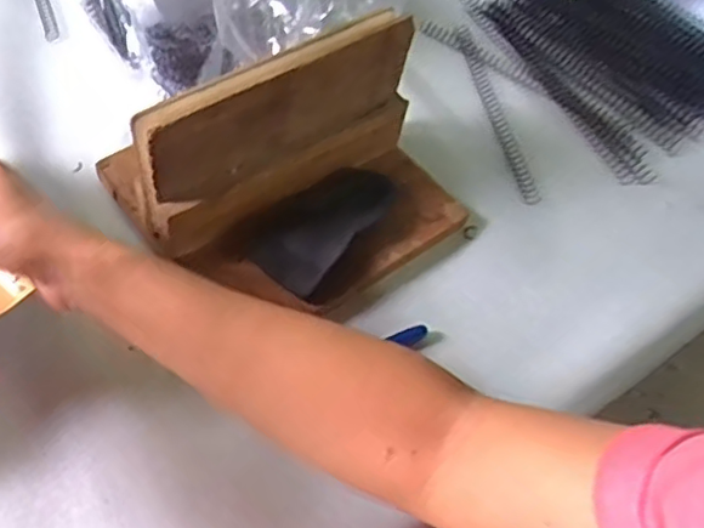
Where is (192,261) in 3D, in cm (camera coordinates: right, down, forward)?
(-11.1, -0.2, 47.4)

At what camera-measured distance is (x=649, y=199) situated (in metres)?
0.599

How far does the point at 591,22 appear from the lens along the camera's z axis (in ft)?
2.223

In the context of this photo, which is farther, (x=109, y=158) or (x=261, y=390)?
(x=109, y=158)

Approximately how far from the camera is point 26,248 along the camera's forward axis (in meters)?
0.330

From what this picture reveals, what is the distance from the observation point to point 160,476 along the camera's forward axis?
1.336ft

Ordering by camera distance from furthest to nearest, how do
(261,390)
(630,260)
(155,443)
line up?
(630,260), (155,443), (261,390)

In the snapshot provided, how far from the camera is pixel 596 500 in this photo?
278mm

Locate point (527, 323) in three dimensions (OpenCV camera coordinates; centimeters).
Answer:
(12.0, 4.2, 52.2)

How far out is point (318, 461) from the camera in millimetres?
350

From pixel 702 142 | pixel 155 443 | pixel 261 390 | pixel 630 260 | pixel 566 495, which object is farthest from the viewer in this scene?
pixel 702 142

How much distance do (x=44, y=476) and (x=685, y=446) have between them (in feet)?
1.094

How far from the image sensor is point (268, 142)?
0.473m

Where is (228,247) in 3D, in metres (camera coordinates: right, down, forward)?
(-0.086, -0.012, 0.479)

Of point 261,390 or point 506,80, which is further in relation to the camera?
point 506,80

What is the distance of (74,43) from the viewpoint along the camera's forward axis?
0.599 metres

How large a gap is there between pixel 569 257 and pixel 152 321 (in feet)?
1.106

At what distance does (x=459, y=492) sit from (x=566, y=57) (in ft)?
1.565

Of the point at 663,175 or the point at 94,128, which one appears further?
the point at 663,175

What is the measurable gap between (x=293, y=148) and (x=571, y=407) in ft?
0.847

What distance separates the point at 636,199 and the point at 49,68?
49.8cm

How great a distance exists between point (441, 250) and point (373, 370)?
21.6cm

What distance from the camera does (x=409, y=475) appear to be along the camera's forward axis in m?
0.339
